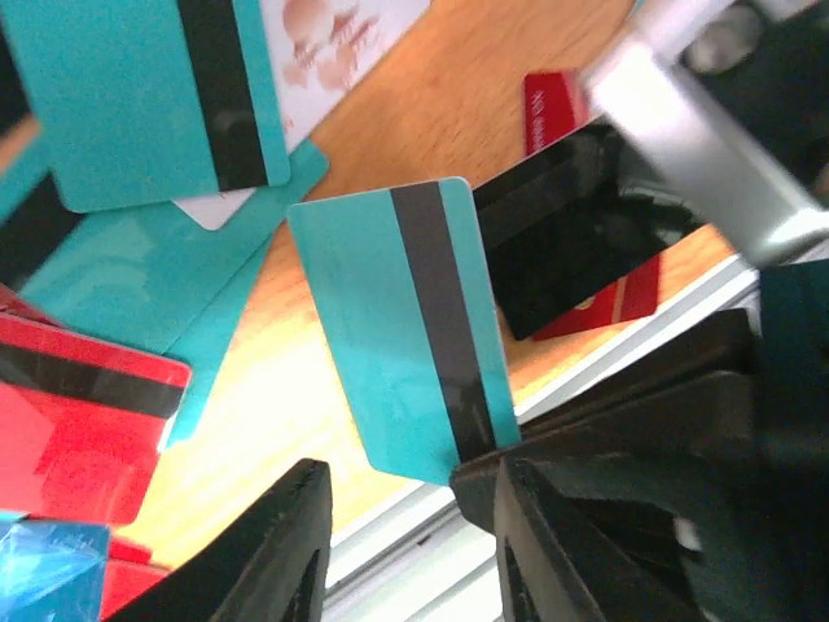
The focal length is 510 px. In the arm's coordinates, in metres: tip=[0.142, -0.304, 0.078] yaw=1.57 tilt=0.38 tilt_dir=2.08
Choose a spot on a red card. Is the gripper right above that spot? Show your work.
Red card: pixel (87, 404)
Where the gripper would land: (356, 381)
Gap right in the image ≈ -0.070 m
Gap up in the image ≈ -0.003 m
Image right, in the arm's axes = (cos(yaw), sin(yaw)) = (cos(1.57), sin(1.57)) = (0.001, 1.000)
Image up, in the arm's axes = (-sin(yaw), cos(yaw)) = (-1.000, 0.001)
Move = gap right * image right + gap up * image up = -0.070 * (0.001, 1.000) + (-0.003) * (-1.000, 0.001) = (0.003, -0.070) m
Target = tip + move = (0.142, -0.304) + (0.003, -0.070) = (0.145, -0.374) m
Distance to move = sqrt(0.003^2 + (-0.070)^2) = 0.070 m
Lined up (within 0.02 m)? 0.070 >= 0.02, so no
